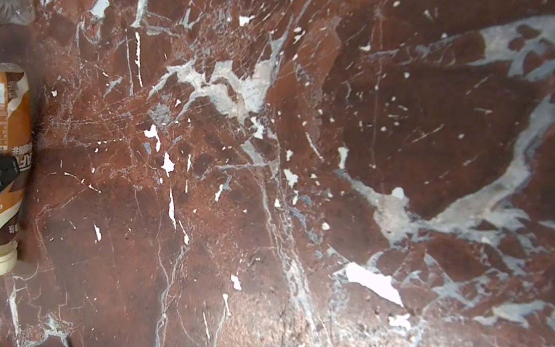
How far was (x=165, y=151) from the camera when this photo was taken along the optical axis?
0.215 metres

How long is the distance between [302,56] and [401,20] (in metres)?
0.046

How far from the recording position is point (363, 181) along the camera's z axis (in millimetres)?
178

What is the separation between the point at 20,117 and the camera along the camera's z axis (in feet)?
0.745

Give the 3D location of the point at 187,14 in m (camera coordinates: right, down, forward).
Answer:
(-0.057, -0.093, 0.206)

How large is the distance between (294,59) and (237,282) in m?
0.122

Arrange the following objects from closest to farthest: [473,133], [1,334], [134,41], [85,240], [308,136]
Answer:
[473,133] < [308,136] < [134,41] < [85,240] < [1,334]

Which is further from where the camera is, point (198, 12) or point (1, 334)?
point (1, 334)

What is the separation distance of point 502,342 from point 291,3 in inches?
6.83

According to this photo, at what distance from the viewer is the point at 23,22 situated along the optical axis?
24.0 centimetres

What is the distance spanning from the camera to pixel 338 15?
0.178 meters

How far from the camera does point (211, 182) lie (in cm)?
20.5

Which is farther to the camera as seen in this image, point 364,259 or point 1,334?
point 1,334

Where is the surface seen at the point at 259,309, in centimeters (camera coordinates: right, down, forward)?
(-1.2, 7.3, 19.8)

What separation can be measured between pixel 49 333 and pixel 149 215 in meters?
0.155

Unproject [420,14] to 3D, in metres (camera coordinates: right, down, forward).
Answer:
(0.061, -0.066, 0.168)

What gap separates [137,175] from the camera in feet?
0.734

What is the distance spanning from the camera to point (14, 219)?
24.6 cm

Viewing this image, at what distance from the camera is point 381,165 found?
176 millimetres

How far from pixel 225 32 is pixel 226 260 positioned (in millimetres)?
127

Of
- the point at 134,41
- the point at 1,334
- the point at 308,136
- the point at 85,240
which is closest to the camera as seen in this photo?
the point at 308,136

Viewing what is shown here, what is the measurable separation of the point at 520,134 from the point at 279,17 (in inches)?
4.64
